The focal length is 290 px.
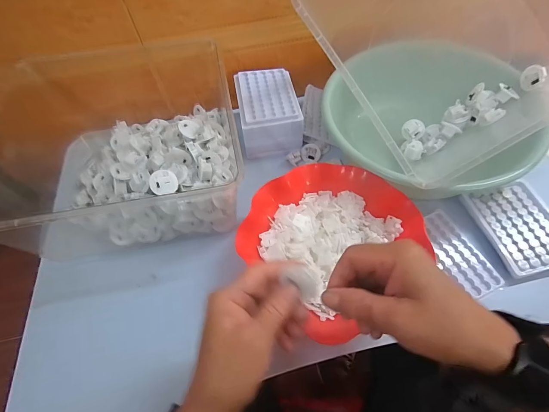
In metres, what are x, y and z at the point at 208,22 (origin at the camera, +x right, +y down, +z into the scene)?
(-0.104, -0.291, 0.466)

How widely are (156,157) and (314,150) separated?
252mm

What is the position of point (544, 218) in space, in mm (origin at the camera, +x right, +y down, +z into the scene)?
(370, 17, 402)

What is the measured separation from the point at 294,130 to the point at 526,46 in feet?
1.174

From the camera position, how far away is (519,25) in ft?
1.387

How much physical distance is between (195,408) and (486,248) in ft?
1.342

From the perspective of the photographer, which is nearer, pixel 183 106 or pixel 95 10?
pixel 95 10

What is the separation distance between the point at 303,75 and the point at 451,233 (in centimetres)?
37.5

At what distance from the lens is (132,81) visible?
1.718 ft

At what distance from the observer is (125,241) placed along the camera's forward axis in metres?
0.400

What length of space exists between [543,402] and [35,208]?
2.679 ft

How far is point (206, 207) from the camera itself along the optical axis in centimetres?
35.9

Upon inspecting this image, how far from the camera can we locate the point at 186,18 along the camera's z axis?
0.453m

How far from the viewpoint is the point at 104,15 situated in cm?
42.3

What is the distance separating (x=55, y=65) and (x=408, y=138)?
0.581m

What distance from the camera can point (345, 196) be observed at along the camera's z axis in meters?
0.410

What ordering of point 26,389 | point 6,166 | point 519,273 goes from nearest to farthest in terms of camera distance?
point 26,389 < point 519,273 < point 6,166

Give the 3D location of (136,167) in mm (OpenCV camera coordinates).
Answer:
(-189, -52, 400)

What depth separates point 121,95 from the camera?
54.7 centimetres

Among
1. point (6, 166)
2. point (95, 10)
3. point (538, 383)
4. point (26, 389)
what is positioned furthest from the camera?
point (6, 166)

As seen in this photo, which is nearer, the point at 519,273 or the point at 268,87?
the point at 519,273

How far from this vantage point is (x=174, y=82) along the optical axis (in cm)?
53.4

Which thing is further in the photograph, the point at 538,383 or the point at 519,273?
the point at 519,273
